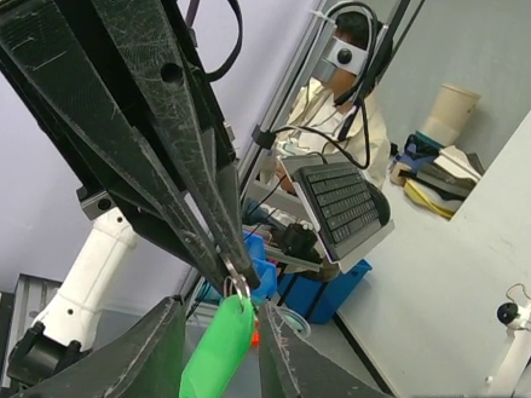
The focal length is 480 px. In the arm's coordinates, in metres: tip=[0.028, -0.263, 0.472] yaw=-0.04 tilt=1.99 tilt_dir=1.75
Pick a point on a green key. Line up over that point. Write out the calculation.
Green key: at (214, 363)
Spot straight below the gripper: (215, 315)
Offset right in the image ≈ 0.005 m
Offset up in the image ≈ -0.009 m
Image right, in the arm's axes = (cos(yaw), sin(yaw)) = (cos(-0.04), sin(-0.04)) = (0.999, -0.040)
Image up, in the arm's axes = (-sin(yaw), cos(yaw)) = (0.040, 0.999)
Move = offset right × image right + offset up × image up = 0.005 × (0.999, -0.040) + (-0.009) × (0.040, 0.999) = (0.005, -0.009) m
New position = tip + move = (0.028, -0.263) + (0.005, -0.009) = (0.033, -0.272) m
Distance to move = √(0.005² + (-0.009)²) = 0.010 m
Lined up already (within 0.02 m)? 0.010 < 0.02, so yes
